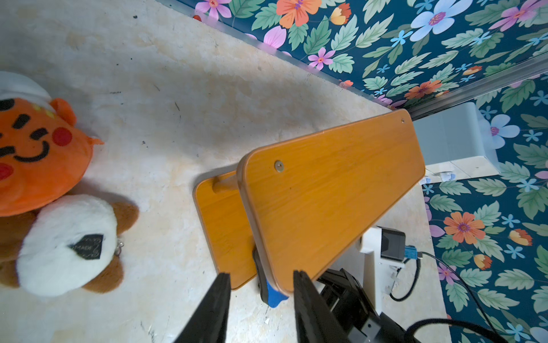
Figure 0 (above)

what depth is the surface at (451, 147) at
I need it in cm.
~46.8 cm
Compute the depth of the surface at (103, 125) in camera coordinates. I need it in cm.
~20.5 cm
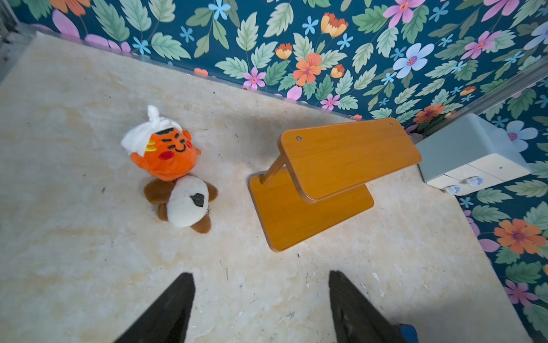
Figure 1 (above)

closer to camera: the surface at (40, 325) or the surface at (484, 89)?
the surface at (40, 325)
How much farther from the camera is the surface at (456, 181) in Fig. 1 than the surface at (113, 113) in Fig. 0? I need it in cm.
37.3 cm
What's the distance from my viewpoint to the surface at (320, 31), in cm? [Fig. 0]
~36.9 cm
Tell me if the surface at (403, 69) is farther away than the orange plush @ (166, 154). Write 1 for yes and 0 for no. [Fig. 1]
1
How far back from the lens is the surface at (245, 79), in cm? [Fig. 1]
~49.3 cm
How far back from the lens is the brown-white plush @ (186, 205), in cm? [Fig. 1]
~27.6 cm
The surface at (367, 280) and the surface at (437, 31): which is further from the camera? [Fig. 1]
the surface at (437, 31)
